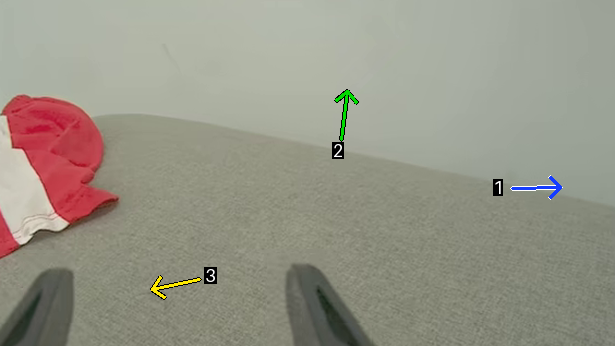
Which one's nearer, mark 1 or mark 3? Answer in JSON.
{"answer": "mark 3"}
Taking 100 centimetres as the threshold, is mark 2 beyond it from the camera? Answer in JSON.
{"answer": false}
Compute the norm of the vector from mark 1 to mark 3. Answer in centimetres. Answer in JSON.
{"answer_cm": 45.5}
